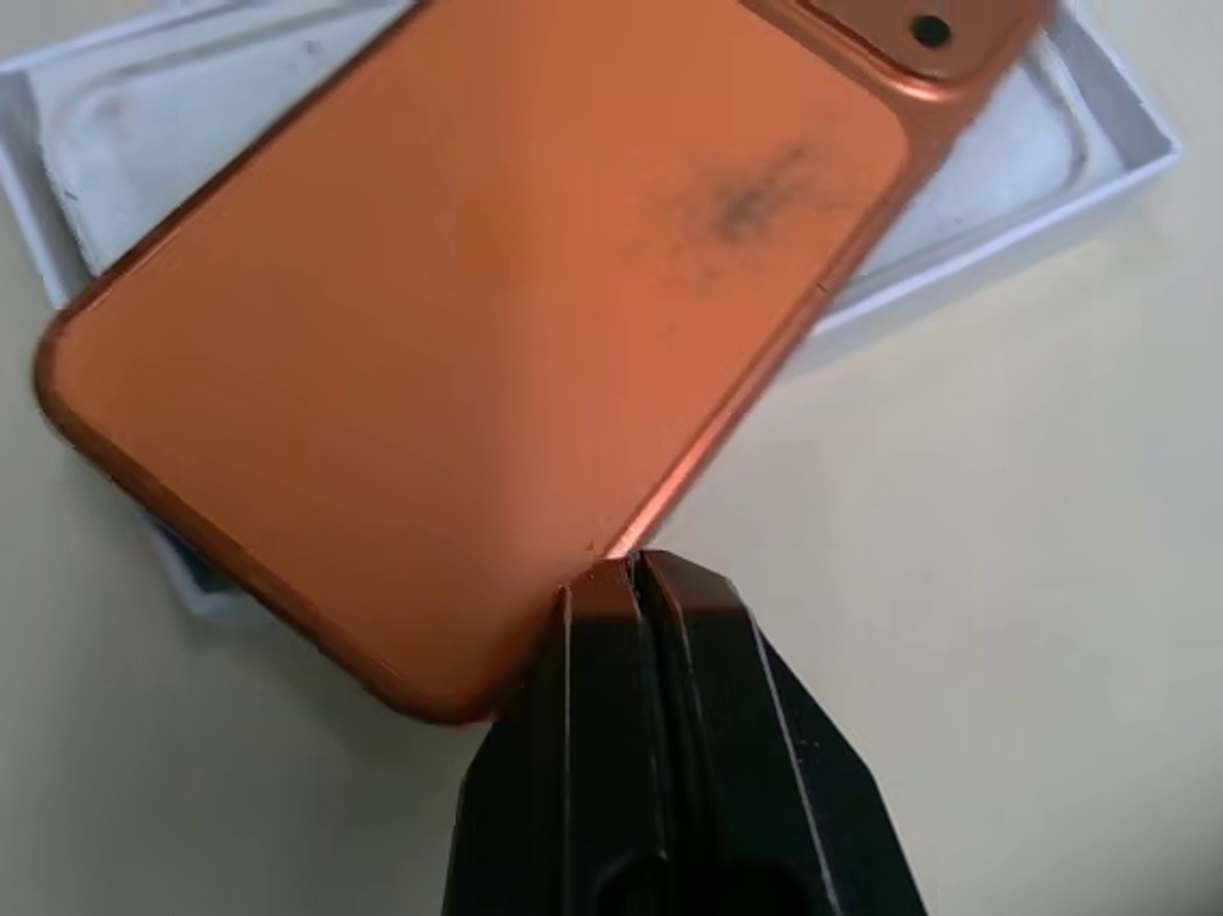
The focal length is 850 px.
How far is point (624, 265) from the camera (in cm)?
10.6
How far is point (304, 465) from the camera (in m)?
0.09
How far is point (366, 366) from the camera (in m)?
0.10
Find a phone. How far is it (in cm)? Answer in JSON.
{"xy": [418, 366], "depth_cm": 9.9}
